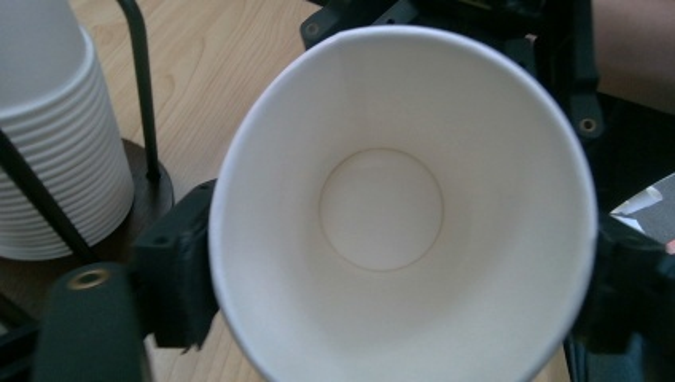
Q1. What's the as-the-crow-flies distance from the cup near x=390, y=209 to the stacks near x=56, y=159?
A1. approximately 13.1 cm

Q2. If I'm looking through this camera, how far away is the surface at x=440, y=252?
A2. approximately 10.5 cm

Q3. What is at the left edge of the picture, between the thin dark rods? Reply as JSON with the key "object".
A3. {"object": "stack of white cups"}

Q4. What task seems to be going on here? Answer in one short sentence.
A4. A gripper is holding a paper cup, perhaps to move it to or from a stack.

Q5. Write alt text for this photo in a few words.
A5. Looking down into an empty white cup

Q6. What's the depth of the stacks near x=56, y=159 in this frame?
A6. approximately 13.5 cm

